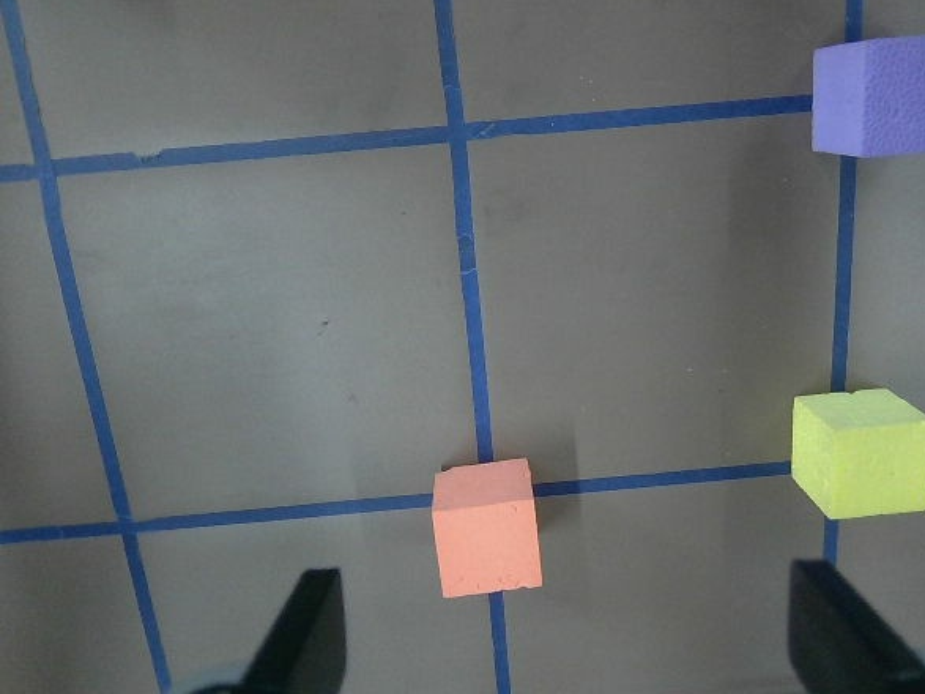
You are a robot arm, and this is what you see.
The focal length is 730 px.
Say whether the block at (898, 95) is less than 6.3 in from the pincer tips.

No.

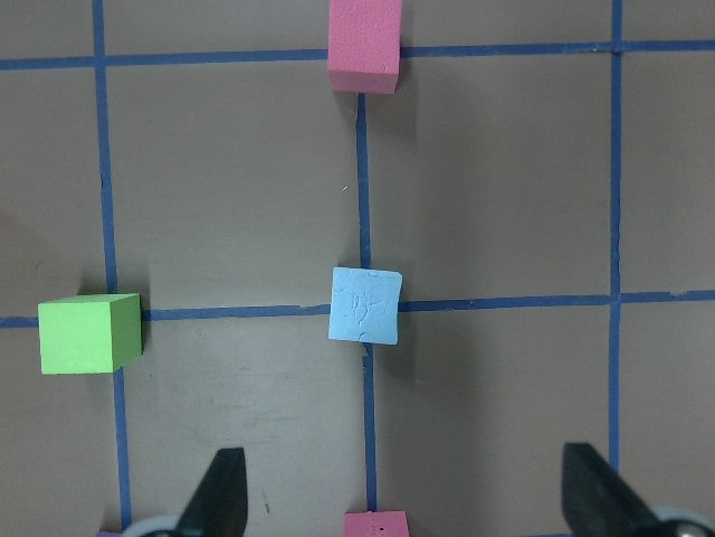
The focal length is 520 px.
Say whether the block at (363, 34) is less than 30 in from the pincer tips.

Yes.

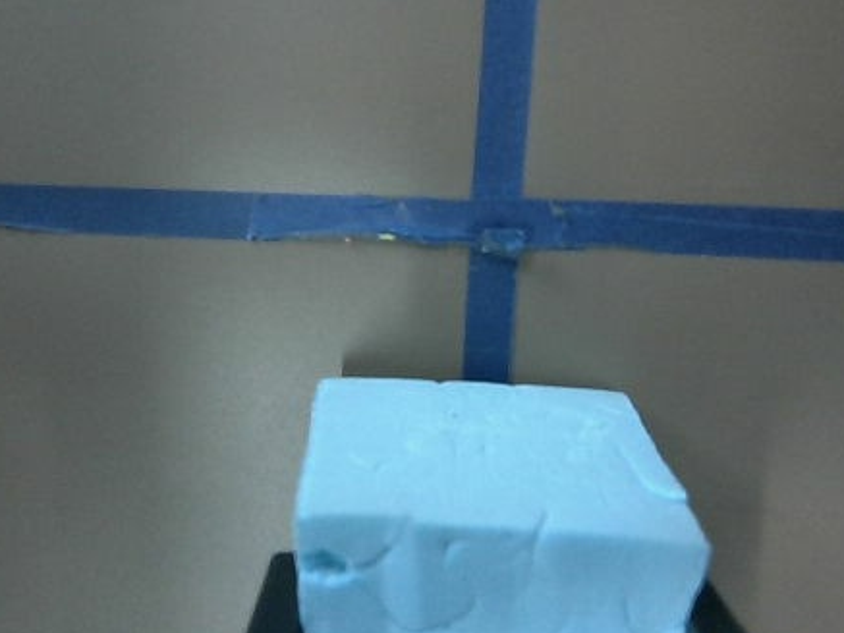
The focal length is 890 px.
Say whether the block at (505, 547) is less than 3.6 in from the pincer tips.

Yes.

